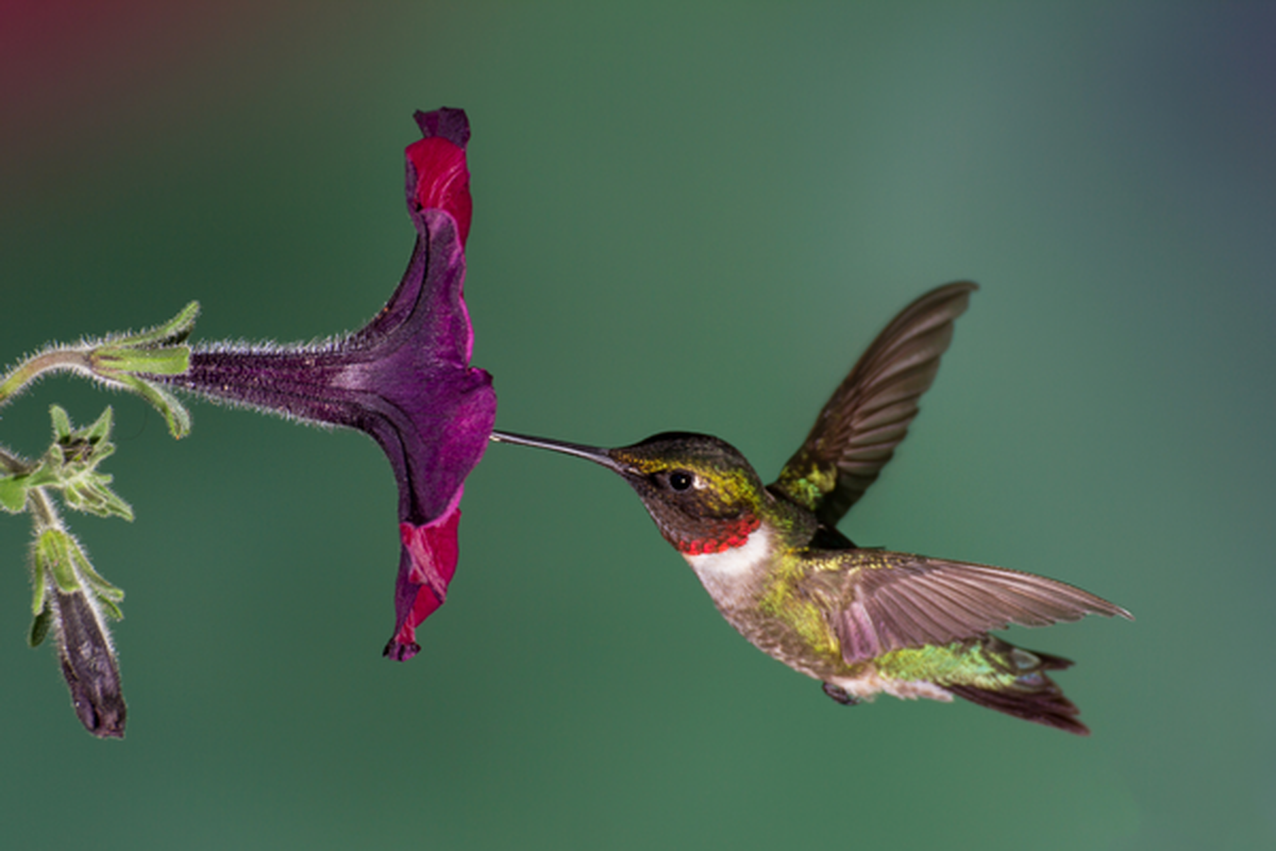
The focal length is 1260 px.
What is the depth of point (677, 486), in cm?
15.0
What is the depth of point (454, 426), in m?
0.12
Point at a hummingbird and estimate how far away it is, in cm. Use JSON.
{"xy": [836, 575], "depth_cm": 16.1}
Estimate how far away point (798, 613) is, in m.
0.17
